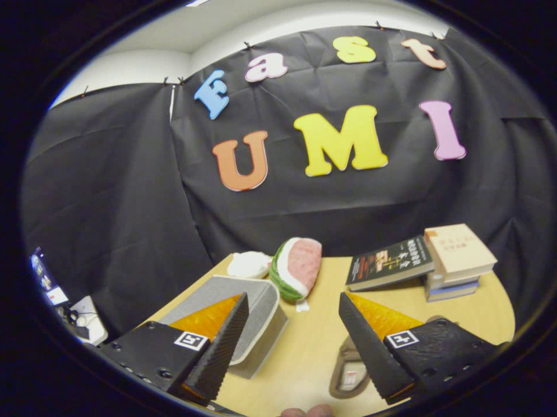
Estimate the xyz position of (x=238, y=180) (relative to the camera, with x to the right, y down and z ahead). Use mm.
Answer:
(-214, -169, 963)

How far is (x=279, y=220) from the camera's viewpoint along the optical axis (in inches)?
36.12

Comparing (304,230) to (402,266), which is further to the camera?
(304,230)

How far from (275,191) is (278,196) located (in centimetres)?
2.8

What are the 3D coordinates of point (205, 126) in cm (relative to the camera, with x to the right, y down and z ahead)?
(-46.5, -57.3, 98.1)

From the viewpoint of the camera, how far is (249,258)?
670mm

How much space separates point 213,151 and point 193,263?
81.0 centimetres

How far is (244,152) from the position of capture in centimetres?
91.0

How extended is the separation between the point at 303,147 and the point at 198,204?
2.453 feet

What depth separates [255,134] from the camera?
0.862m

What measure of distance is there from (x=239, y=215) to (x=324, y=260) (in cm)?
53.0

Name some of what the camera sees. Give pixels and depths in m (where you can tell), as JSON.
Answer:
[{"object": "shoe", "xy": [349, 370]}, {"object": "storage box", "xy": [256, 324]}, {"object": "watermelon-slice cushion", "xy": [297, 275], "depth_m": 0.492}]

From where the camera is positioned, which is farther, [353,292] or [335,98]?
[335,98]

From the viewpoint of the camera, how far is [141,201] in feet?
2.784

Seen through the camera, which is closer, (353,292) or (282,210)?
(353,292)

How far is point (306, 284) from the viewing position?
479 millimetres

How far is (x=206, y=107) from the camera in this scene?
950 millimetres

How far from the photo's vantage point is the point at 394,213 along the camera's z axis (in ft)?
2.236
